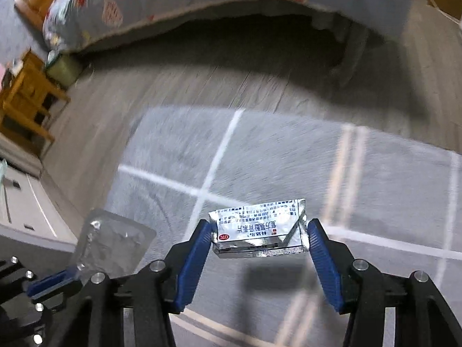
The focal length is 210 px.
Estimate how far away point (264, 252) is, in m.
0.123
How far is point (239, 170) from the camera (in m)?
0.206
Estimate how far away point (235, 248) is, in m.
0.123
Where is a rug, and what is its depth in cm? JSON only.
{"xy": [259, 328], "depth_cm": 15.2}
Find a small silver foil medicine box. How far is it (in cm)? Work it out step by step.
Pixel: (262, 230)
Endpoints: (256, 204), (263, 256)
Size in the image = √((263 − 256)² + (256 − 204)²) = 52 px
Real size ≈ 3.2 cm
Distance from the camera = focal length × real size ÷ size in the image = 210 × 3.2 ÷ 52 = 12.9 cm
